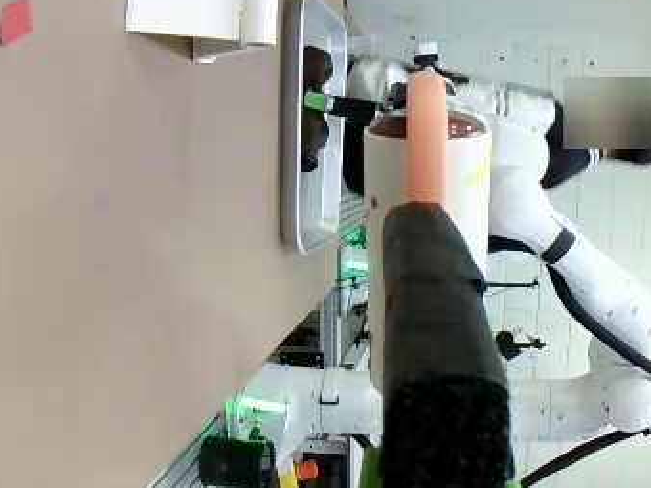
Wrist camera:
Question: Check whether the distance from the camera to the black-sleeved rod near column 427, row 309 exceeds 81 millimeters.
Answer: yes

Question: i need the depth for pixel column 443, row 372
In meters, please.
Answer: 0.099

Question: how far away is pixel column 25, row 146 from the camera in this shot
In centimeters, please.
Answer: 35.0

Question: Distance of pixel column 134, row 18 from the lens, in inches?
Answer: 17.7

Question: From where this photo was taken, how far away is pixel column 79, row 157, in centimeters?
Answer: 40.6

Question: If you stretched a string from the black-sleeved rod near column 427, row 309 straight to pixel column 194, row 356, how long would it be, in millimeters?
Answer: 521

